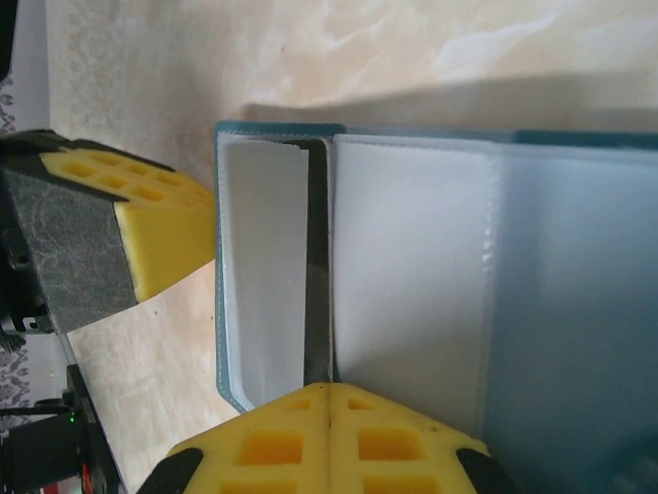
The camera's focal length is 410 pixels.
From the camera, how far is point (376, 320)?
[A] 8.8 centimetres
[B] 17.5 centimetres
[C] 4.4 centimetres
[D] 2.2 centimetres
A
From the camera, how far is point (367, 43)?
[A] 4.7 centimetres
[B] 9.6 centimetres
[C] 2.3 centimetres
B
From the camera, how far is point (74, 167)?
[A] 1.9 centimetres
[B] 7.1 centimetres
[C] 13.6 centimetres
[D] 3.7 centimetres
C
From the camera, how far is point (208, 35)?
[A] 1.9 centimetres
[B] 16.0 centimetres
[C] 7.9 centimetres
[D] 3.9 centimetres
B
